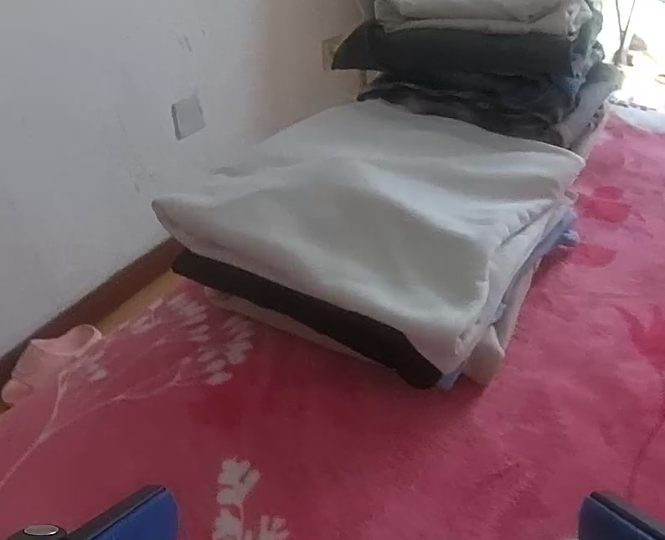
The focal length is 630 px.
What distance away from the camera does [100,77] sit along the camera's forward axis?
112.1 centimetres

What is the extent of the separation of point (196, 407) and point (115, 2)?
3.166ft

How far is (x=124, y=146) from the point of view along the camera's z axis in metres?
1.22

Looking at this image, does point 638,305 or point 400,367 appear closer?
point 400,367

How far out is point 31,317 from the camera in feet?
3.79

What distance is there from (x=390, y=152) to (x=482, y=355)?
18.8 cm

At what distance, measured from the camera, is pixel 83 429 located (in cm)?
40.7

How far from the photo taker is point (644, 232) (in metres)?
0.56

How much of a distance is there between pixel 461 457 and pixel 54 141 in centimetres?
100.6

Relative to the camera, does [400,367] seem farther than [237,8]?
No

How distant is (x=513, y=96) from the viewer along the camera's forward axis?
1.899 ft

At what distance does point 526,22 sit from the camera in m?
0.55

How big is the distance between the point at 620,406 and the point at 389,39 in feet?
1.38

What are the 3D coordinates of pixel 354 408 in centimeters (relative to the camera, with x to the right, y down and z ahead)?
(1.4, 8.8, 39.7)

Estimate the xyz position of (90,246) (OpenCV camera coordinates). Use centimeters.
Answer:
(-49.0, -5.7, 122.8)

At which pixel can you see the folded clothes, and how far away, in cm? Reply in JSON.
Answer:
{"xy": [368, 232], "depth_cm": 40.0}

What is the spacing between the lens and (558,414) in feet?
1.25
